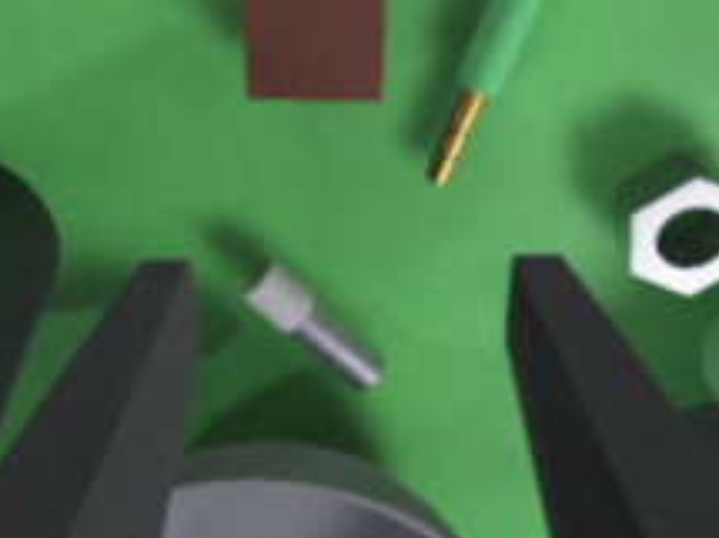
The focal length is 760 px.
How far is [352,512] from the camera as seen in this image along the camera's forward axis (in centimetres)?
29.2

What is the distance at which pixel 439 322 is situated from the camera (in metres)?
0.247

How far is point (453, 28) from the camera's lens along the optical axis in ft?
0.626

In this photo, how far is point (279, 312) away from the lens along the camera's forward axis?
0.227 meters

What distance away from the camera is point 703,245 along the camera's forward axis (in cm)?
21.9

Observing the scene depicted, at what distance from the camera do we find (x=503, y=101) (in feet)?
0.666

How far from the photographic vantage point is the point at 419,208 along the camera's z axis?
0.223 meters

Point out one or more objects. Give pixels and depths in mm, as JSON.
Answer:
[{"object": "nut", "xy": [697, 242], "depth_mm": 222}, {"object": "battery", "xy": [312, 325], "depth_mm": 231}, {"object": "plug", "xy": [496, 41], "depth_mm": 182}]
